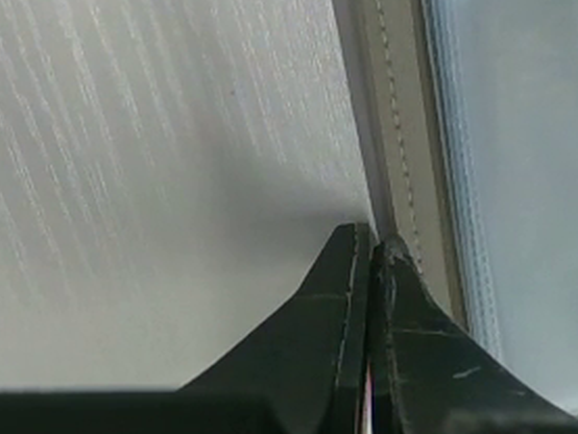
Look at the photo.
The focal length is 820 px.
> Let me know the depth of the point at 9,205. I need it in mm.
approx. 136 mm
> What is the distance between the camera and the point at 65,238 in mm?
approx. 140 mm
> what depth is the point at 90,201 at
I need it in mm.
approx. 139 mm
